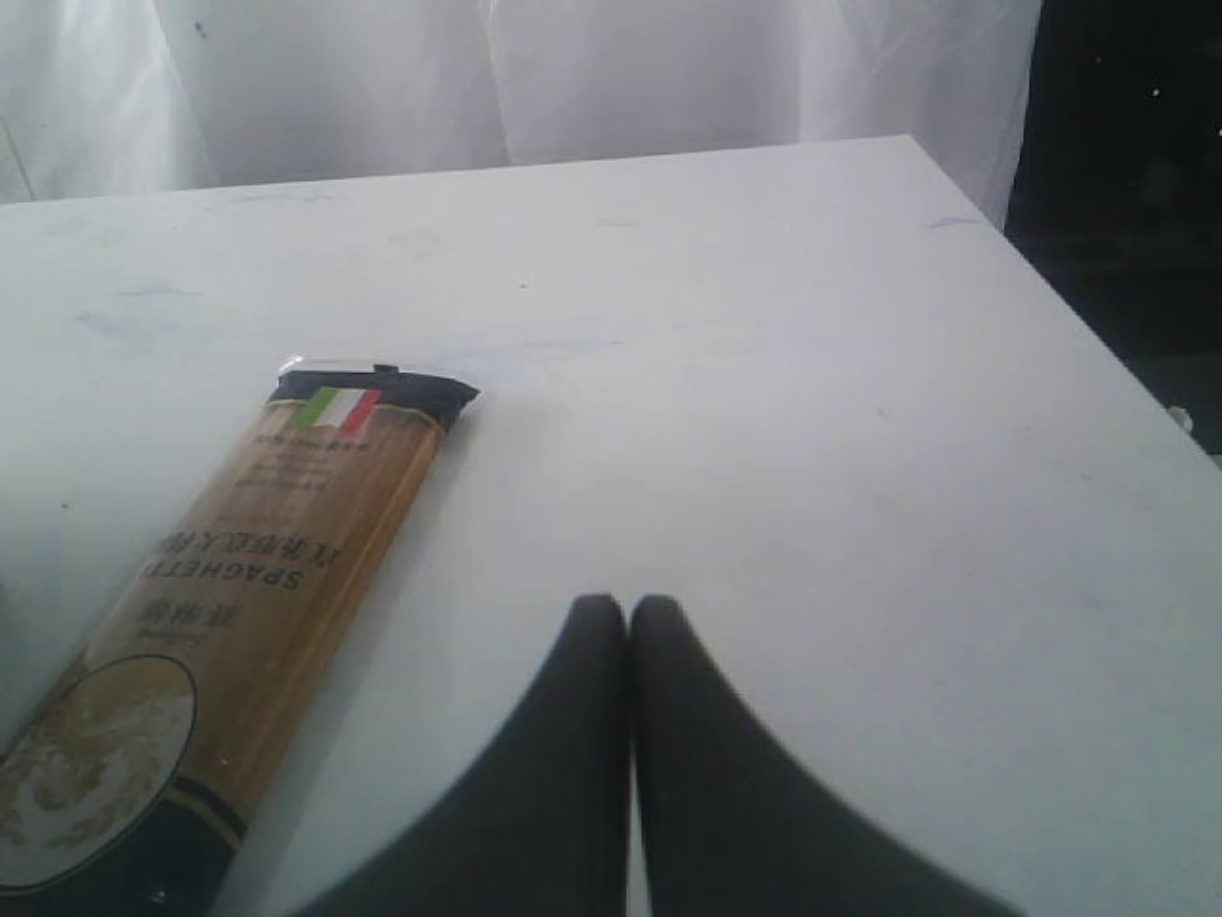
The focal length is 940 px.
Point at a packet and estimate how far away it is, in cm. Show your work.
Position in the image: (251, 595)
Edge pixels: (124, 593), (314, 692)
Apparent size = sqrt((314 - 124)**2 + (692 - 593)**2) = 214 px
Physical size ~ 8.0 cm
Distance = focal length * physical size / apparent size = 940 * 8.0 / 214 = 35.1 cm
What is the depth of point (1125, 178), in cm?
203.3
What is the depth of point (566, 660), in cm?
9.7
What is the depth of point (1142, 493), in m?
0.393
